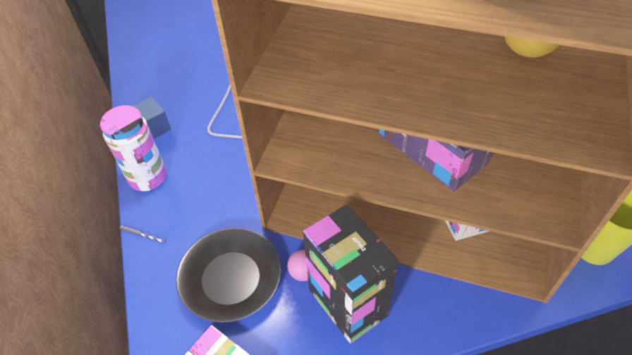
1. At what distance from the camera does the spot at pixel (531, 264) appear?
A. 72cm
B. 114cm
A. 72cm
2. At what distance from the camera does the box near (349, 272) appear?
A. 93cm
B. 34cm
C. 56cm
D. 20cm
C. 56cm
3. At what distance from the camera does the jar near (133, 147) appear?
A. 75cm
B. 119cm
A. 75cm
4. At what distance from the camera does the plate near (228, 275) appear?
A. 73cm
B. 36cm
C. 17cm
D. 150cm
A. 73cm
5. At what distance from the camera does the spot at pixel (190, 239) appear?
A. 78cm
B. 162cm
A. 78cm
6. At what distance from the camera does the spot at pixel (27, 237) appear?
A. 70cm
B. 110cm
A. 70cm
